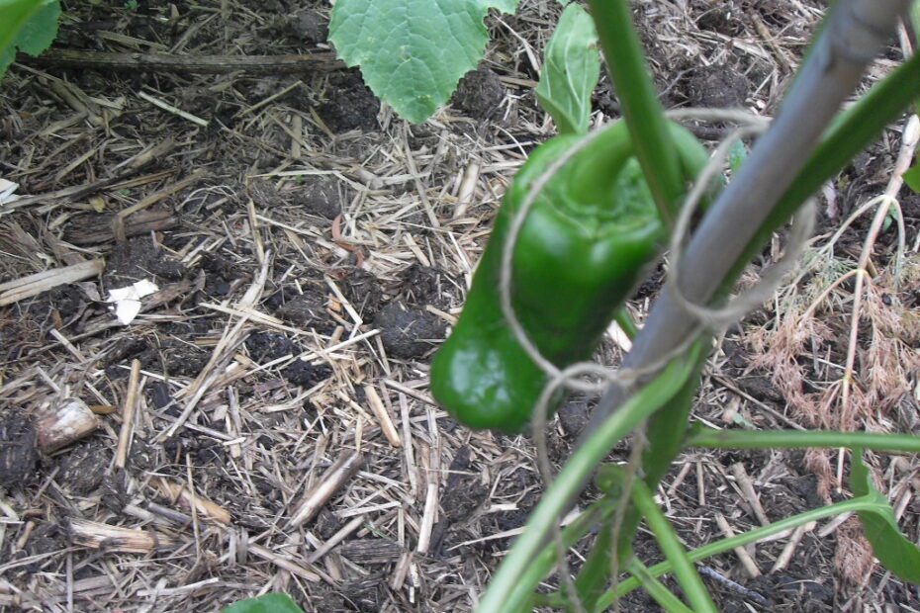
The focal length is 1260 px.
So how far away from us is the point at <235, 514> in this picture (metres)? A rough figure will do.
around 0.55 metres

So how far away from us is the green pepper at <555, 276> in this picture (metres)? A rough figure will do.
around 0.38 metres

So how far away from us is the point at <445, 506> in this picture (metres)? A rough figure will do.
around 0.56 metres

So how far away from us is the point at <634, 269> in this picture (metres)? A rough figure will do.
around 0.37 metres

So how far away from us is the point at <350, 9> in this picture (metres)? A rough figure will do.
around 0.54 metres

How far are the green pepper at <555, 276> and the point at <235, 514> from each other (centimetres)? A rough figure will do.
around 24 centimetres

